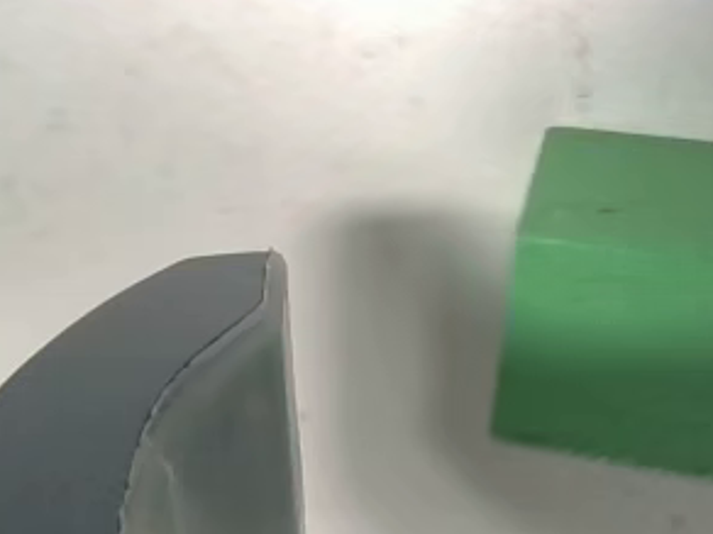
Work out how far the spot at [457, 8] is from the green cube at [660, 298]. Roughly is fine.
about 6 centimetres
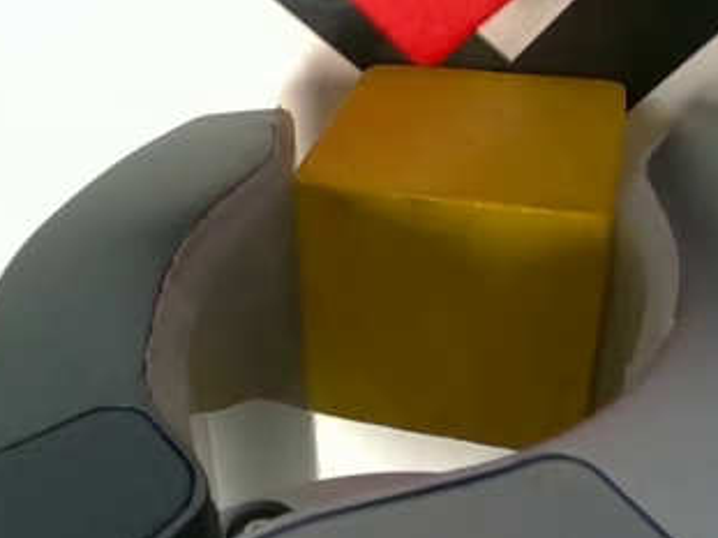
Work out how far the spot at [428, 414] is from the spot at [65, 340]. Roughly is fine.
about 6 centimetres
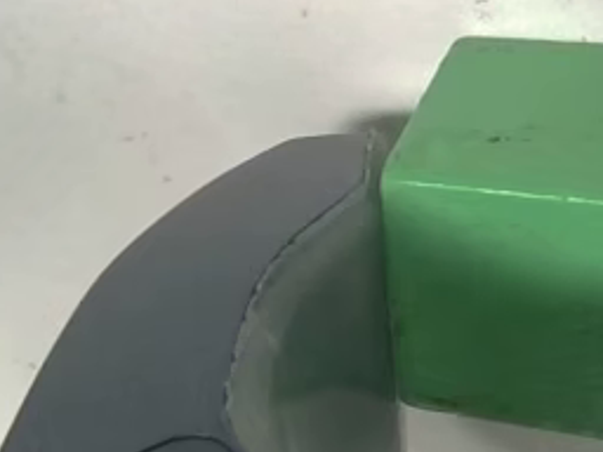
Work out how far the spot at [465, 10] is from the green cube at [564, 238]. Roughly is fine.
about 5 centimetres
